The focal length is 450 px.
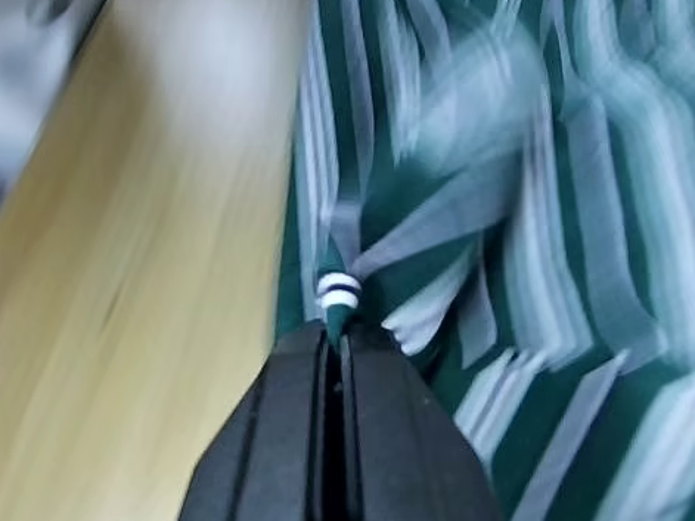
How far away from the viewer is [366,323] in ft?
0.311

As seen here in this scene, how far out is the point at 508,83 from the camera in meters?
0.149

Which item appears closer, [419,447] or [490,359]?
[419,447]

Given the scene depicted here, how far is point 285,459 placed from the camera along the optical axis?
0.196 feet

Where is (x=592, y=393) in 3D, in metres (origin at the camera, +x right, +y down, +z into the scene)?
(0.059, 0.032, 0.107)

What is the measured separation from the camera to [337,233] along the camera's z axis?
4.68 inches

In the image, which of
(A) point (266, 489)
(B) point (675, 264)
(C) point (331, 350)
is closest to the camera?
(A) point (266, 489)

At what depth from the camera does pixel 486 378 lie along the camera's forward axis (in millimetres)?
107

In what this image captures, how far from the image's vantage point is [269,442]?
62 mm

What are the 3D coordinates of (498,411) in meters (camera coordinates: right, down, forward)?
(0.036, 0.036, 0.104)

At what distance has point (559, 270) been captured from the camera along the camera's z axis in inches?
4.83

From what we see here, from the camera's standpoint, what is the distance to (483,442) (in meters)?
0.101

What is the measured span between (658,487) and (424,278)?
0.231 feet

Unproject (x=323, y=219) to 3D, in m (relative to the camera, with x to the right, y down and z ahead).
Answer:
(-0.007, -0.011, 0.124)

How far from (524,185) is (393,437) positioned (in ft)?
0.317

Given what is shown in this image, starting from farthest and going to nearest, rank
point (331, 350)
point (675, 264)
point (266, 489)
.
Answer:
point (675, 264) > point (331, 350) > point (266, 489)

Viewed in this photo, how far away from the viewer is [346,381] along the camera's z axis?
7.4 centimetres

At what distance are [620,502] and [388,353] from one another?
6.7 centimetres

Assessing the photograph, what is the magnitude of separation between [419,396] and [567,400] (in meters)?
0.057

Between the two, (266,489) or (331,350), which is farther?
(331,350)

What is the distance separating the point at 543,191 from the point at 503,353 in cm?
5.3

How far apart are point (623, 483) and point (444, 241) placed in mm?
69

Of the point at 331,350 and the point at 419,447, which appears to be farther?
the point at 331,350
